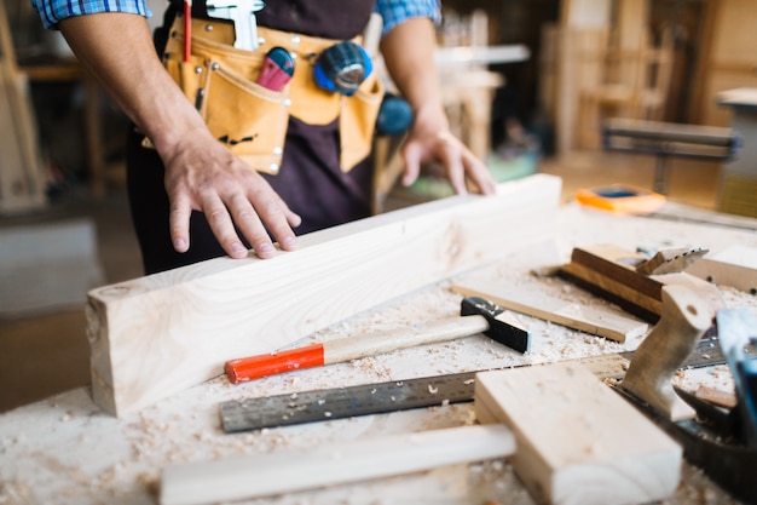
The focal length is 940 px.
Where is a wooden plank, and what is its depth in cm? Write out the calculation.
Position in the image: (298, 291)
Edge pixels: (91, 360), (559, 196)
Size in pixels = √((559 − 91)² + (360 − 196)²) = 496 px
True size ≈ 52.7 cm
Depth = focal length × true size ÷ size in pixels = 940 × 52.7 ÷ 496 = 99.9 cm
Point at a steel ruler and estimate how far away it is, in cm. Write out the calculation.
Position in the image: (405, 395)
Edge pixels: (224, 417), (721, 351)
Size in pixels = √((721 − 224)² + (417 − 351)²) = 501 px
True size ≈ 47.9 cm
Depth = focal length × true size ÷ size in pixels = 940 × 47.9 ÷ 501 = 89.9 cm
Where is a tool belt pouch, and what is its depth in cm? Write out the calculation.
Position in the image: (258, 103)
Edge pixels: (163, 55), (371, 135)
Size in pixels = √((371 − 163)² + (135 − 55)²) = 223 px
True size ≈ 28.5 cm
Depth = focal length × true size ÷ size in pixels = 940 × 28.5 ÷ 223 = 120.1 cm
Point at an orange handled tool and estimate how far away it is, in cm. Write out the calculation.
Position in the image: (387, 343)
Edge pixels: (225, 369), (515, 319)
Size in pixels = √((515 − 225)² + (369 − 319)²) = 294 px
True size ≈ 31.2 cm
Depth = focal length × true size ÷ size in pixels = 940 × 31.2 ÷ 294 = 99.8 cm
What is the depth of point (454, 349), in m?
1.007
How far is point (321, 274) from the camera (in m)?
1.029
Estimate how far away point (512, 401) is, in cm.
81.9
